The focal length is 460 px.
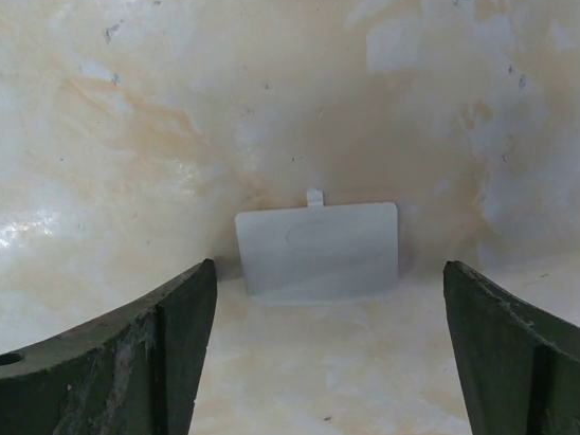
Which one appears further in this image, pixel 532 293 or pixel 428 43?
pixel 532 293

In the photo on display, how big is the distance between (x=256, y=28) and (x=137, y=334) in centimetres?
7.7

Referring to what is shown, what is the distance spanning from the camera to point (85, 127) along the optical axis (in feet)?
0.44

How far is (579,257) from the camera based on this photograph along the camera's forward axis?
5.61 inches

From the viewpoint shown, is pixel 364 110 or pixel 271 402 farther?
pixel 271 402

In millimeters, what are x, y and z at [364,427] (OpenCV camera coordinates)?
(32, 88, 191)

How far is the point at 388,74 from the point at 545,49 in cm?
4.2

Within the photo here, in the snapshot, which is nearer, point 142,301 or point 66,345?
point 66,345

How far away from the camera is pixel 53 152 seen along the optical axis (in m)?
0.14

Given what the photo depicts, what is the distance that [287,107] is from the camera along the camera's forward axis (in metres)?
0.12

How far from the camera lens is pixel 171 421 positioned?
0.11m

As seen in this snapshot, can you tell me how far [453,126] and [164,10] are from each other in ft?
0.27

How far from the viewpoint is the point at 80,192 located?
14.4cm

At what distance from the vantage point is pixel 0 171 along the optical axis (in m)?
0.14

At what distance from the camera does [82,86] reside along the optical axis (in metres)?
0.13

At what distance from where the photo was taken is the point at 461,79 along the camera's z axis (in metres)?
0.12

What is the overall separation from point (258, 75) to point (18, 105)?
66mm

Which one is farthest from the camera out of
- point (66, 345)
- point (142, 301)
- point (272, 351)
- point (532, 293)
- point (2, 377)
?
point (272, 351)

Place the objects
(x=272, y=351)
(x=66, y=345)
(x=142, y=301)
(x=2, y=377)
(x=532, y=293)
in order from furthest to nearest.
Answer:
(x=272, y=351) → (x=532, y=293) → (x=142, y=301) → (x=66, y=345) → (x=2, y=377)

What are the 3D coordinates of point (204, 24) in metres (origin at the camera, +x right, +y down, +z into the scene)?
(-0.021, -0.048, 0.117)

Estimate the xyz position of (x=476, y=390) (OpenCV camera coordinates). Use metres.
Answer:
(0.047, 0.043, 0.110)

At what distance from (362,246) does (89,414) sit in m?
0.09

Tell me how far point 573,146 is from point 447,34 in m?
0.05
